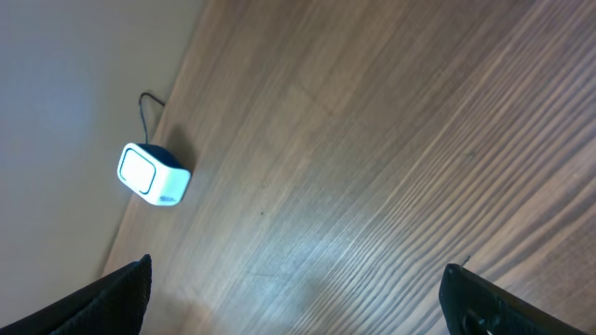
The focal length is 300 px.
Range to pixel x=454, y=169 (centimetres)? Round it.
33
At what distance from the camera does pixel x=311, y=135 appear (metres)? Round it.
0.44
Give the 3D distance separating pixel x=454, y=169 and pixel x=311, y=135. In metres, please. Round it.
0.19
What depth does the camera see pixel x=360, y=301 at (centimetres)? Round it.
39
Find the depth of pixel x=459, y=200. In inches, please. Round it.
13
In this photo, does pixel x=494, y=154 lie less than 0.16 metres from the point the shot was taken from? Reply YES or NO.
NO
